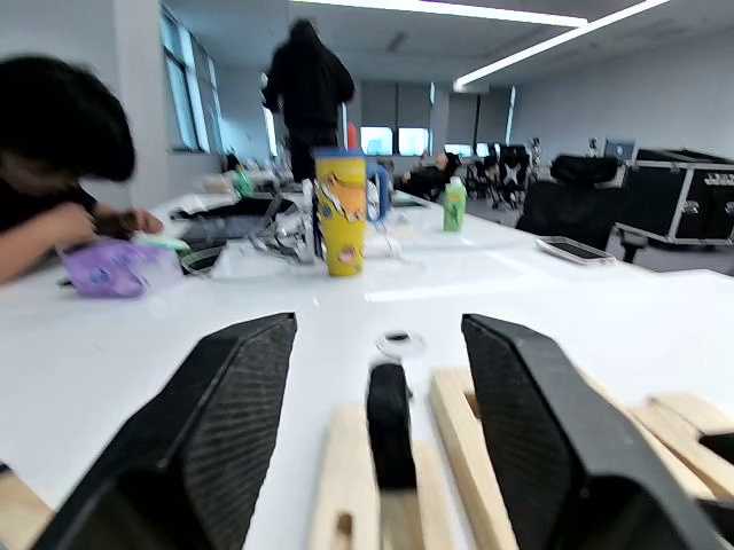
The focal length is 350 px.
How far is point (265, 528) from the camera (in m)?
0.195
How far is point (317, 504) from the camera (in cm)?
20.8
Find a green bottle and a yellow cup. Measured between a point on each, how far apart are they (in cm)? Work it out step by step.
Green bottle: at (454, 199), depth: about 95.9 cm
Yellow cup: at (340, 169), depth: about 55.8 cm
Offset across the image: about 28.5 cm
Depth offset = 95.9 - 55.8 = 40.1 cm
Straight-line distance = sqrt(offset across the image^2 + depth offset^2) = sqrt(28.5^2 + 40.1^2) = 49.2 cm
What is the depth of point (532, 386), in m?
0.061
